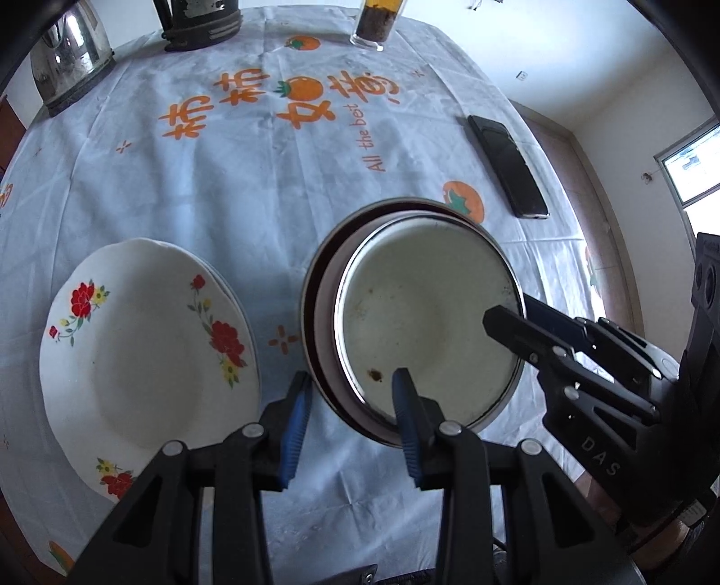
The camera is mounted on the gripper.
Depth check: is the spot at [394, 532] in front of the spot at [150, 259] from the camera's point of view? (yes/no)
no

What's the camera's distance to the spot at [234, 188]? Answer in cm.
19.7 cm

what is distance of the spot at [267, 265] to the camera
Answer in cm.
19.2 cm

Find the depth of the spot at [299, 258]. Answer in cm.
19.9 cm

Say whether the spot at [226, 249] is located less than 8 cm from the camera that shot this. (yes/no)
no

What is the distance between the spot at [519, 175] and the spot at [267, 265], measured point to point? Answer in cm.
32.4 cm

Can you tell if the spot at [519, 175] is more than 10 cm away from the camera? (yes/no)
yes

